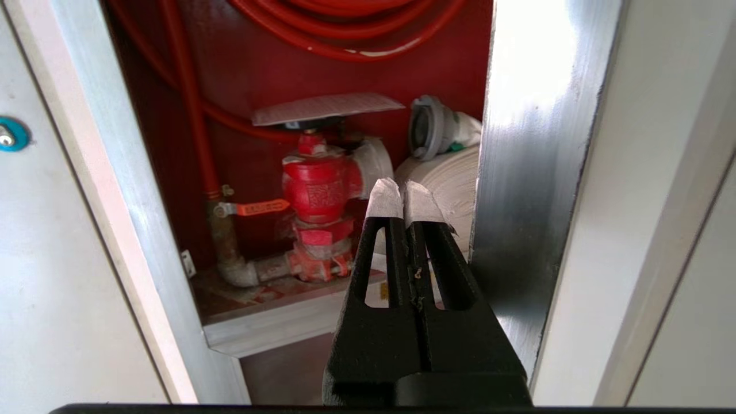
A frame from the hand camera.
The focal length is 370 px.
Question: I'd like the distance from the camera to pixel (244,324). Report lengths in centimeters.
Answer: 55.3 cm, roughly.

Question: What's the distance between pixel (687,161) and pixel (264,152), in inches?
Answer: It's about 24.3 in.

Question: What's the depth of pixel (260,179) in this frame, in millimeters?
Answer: The depth is 638 mm.

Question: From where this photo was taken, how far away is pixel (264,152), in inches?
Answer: 24.5 in.

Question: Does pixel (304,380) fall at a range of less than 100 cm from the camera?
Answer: yes

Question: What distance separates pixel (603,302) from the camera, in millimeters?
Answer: About 665 mm.

